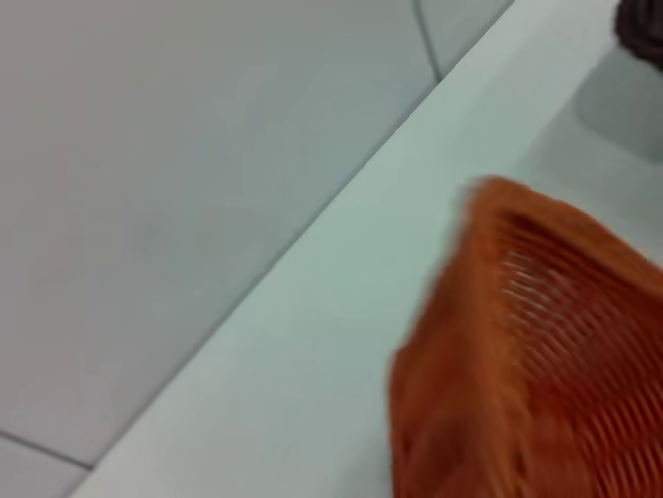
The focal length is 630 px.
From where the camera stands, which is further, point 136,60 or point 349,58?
point 349,58

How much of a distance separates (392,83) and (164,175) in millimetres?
192

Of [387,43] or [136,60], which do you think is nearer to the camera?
[136,60]

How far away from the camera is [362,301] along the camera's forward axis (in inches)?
17.20

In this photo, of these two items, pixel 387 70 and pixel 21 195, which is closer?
pixel 21 195

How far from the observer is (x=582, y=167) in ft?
1.39

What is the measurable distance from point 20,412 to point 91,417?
0.05 metres

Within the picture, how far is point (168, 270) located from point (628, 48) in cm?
30.5

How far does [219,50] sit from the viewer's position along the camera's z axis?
1.175 ft

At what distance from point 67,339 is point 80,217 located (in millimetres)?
86

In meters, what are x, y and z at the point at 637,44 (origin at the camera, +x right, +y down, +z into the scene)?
(0.170, -0.113, 0.345)

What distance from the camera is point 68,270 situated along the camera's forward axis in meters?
0.37

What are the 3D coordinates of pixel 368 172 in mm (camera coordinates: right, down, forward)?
(34, -61, 490)

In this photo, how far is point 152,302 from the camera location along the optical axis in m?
0.42

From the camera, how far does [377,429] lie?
1.271 ft

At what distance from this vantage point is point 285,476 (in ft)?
1.30

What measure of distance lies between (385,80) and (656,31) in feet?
0.60

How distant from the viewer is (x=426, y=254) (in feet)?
1.43

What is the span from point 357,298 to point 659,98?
0.24 meters

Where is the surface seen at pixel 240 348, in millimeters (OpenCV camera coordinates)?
(-61, 70, 460)

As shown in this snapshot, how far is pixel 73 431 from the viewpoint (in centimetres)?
43.5
